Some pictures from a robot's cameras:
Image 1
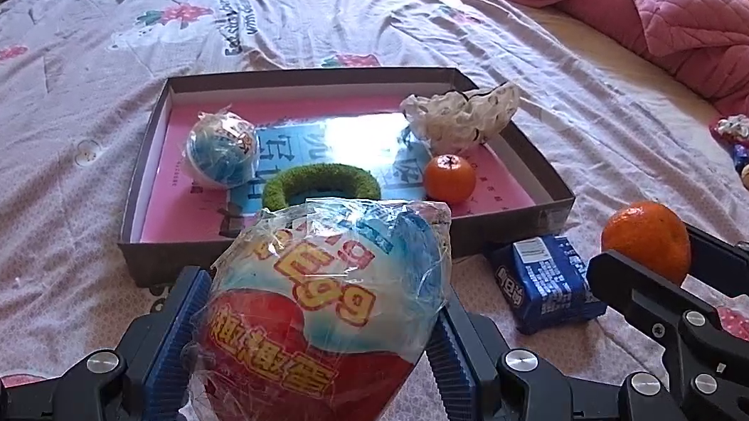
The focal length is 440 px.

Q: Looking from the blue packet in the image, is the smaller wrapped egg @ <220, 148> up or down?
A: Up.
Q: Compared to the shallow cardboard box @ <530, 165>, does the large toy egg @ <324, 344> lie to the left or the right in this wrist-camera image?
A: Left.
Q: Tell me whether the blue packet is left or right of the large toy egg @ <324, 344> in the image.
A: Right.
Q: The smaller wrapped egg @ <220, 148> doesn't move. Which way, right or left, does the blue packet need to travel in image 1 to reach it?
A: Left.
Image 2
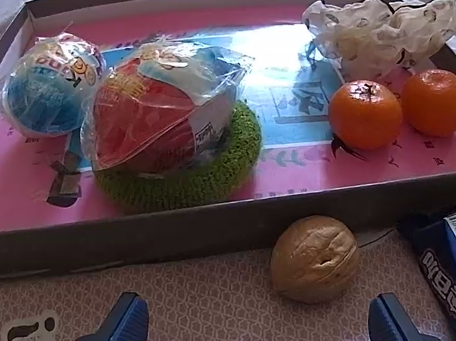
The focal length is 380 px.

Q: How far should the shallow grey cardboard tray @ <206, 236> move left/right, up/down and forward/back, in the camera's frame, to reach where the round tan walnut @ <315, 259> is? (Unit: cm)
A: Right by 4.0 cm / down by 0.7 cm / back by 1.1 cm.
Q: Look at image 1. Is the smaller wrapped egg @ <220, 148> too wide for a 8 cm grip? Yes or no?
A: No.
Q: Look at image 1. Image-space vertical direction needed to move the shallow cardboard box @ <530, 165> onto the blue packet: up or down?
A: Down.
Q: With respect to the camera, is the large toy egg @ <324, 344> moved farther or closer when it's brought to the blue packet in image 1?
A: Farther.
